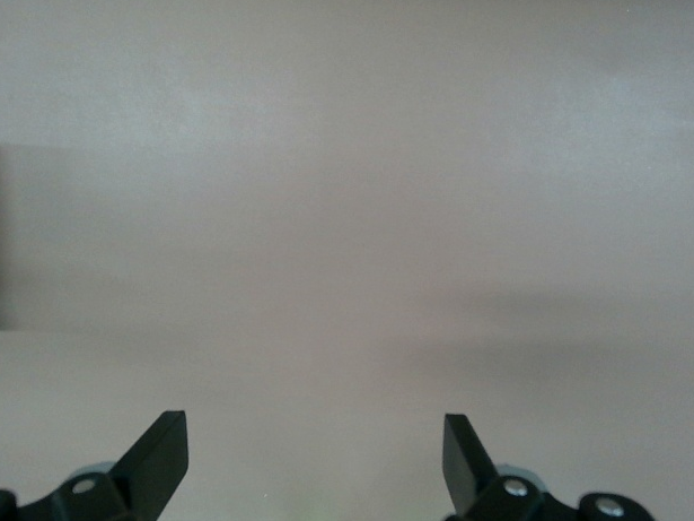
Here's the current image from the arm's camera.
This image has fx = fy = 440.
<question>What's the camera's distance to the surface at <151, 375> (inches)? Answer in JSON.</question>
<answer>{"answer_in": 24.2}</answer>
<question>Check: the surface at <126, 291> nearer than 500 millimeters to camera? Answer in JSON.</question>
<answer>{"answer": false}</answer>
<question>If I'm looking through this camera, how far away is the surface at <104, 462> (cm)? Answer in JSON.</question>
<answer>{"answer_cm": 63.7}</answer>
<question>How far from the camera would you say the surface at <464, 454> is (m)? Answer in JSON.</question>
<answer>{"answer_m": 0.119}</answer>
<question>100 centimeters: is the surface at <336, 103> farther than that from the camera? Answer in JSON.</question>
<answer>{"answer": false}</answer>
